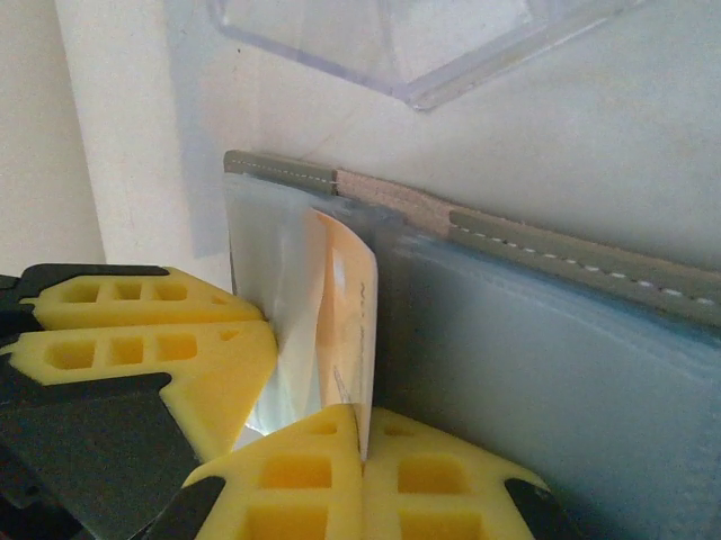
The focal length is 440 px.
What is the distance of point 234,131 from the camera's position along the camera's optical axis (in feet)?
0.515

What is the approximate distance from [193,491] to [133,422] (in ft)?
0.172

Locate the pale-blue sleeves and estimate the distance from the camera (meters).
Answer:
[530,359], 0.068 meters

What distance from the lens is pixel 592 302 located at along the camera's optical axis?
60mm

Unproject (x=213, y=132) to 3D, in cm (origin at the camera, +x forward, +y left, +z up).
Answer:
(17.4, 5.7, 5.4)

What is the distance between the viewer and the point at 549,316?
6.5 cm

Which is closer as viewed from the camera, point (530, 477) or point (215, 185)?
point (530, 477)

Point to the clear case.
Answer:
(418, 46)

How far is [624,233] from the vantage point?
60 mm

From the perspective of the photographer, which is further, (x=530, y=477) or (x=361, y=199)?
(x=361, y=199)

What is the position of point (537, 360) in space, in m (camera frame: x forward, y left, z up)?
(0.067, -0.027, -0.014)

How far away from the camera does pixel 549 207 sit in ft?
0.225

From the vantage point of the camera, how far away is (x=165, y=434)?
108mm

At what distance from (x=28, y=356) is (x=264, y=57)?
0.101m

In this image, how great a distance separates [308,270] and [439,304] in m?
0.039

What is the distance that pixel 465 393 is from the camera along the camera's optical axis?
0.257ft

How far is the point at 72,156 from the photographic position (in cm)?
53.6

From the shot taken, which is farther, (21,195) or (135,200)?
(21,195)

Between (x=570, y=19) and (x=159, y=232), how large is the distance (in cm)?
26.6
